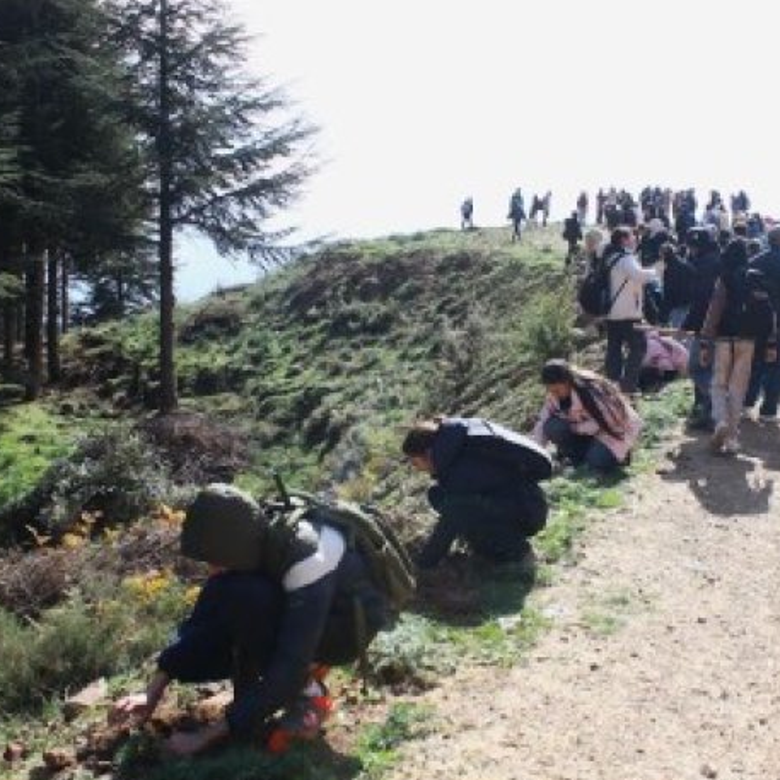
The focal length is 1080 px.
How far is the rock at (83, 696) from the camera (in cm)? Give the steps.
Endpoints: (63, 711), (109, 687)
True span ~ 30.8 cm
Apparent span = sqrt((109 - 63)**2 + (711 - 687)**2) = 52 px
Distance = focal length * true span / apparent span = 1080 * 30.8 / 52 = 639.7 cm
